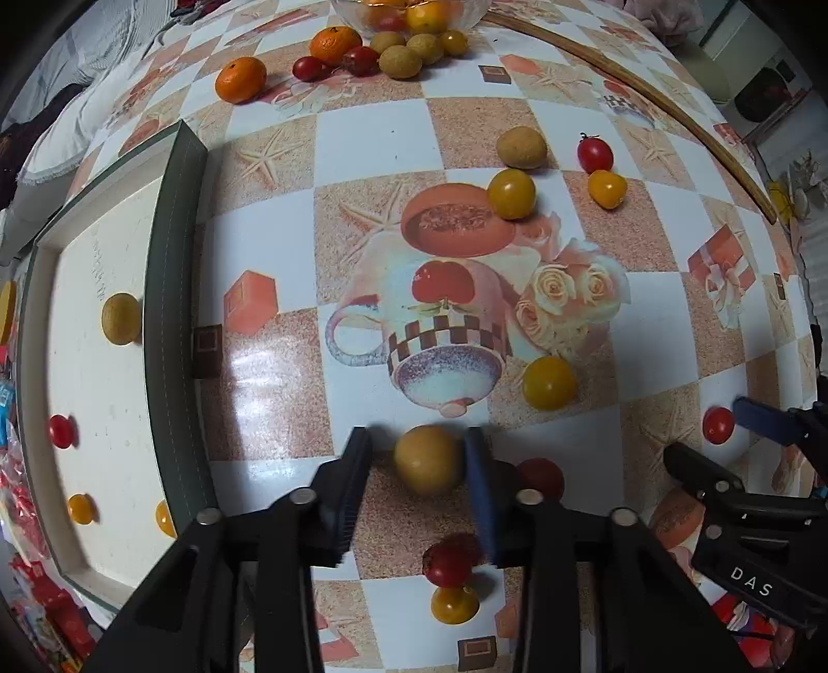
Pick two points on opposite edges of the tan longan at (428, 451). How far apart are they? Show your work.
True span ≈ 2.6 cm
Opposite edges: (428, 424), (428, 495)
Apparent span = 495 - 424 = 71 px
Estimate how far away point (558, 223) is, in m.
0.138
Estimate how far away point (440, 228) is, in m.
0.137
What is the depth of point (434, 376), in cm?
13.0
